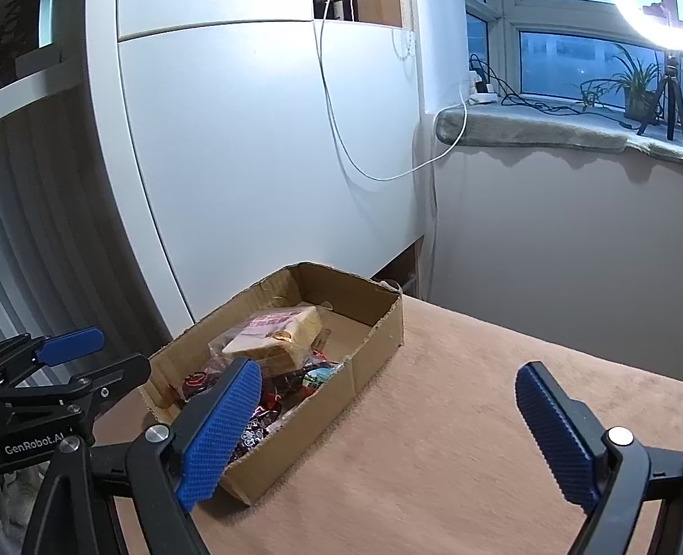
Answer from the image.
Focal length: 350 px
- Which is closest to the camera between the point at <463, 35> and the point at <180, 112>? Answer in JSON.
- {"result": "point at <180, 112>"}
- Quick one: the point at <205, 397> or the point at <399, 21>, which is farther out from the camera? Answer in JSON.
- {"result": "point at <399, 21>"}
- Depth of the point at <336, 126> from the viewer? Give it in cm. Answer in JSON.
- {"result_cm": 53.9}
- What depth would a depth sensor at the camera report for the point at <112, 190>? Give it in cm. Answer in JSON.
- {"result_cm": 30.6}
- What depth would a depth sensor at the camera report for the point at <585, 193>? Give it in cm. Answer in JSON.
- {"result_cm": 55.4}
